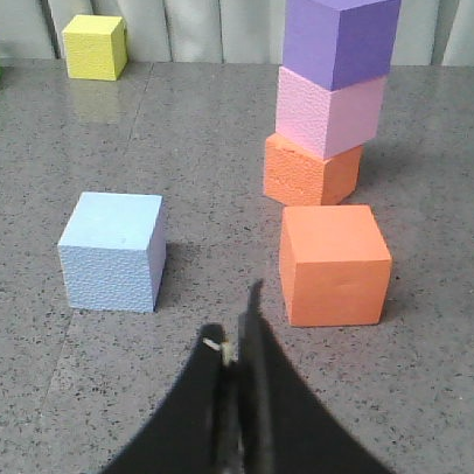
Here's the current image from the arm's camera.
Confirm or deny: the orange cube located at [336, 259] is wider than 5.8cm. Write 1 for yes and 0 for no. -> 1
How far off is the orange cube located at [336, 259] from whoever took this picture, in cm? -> 36.4
